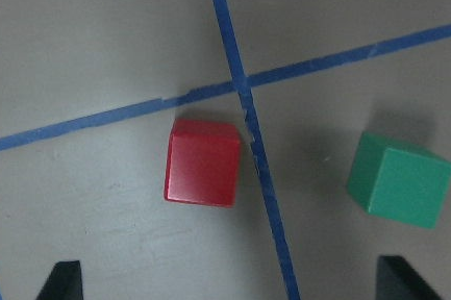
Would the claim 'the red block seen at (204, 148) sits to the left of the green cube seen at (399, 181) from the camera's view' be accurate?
yes

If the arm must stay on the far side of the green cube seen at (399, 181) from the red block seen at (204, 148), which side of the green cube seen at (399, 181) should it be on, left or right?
right

